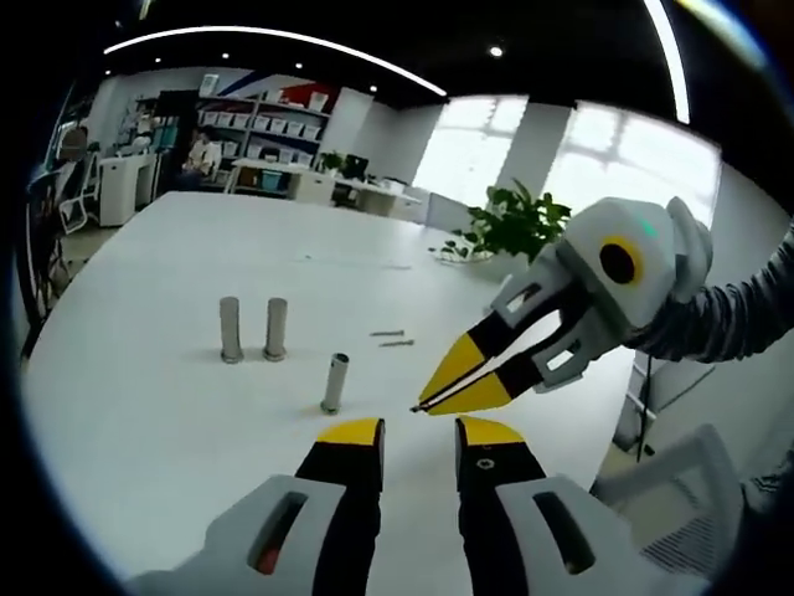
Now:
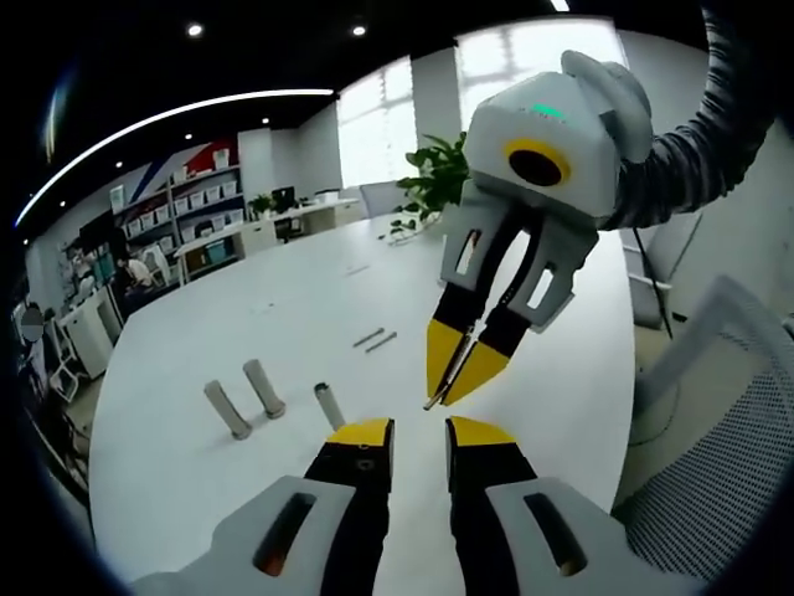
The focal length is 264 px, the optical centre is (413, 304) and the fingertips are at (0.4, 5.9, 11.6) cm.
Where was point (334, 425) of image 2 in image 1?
[328, 399]
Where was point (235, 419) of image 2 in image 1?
[233, 342]
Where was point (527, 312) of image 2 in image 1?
[544, 370]
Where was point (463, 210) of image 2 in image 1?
[535, 264]
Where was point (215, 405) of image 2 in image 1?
[222, 320]
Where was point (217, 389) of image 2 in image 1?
[234, 307]
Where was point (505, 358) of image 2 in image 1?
[508, 397]
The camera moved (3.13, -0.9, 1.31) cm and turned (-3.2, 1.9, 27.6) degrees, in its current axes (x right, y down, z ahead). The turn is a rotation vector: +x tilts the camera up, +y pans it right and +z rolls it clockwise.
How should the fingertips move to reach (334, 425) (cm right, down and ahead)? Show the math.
Match in image 1: (328, 399)
Lens distortion: too large to triangulate
Depth ≈ 20.0 cm
Right of the camera ≈ -6.7 cm
Down from the camera ≈ 10.3 cm
From the fingertips = (right, down, depth) − fingertips = (-6.7, 10.3, 20.0) − (0.4, 5.9, 11.6) = (-7.1, 4.4, 8.4) cm
Between the fingers? no
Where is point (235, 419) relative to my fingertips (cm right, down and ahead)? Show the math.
Match in image 1: (233, 342)
Lens distortion: too large to triangulate
Depth ≈ 19.5 cm
Right of the camera ≈ -17.4 cm
Down from the camera ≈ 11.2 cm
From the fingertips = (right, down, depth) − fingertips = (-17.4, 11.2, 19.5) − (0.4, 5.9, 11.6) = (-17.8, 5.3, 7.9) cm
Between the fingers? no
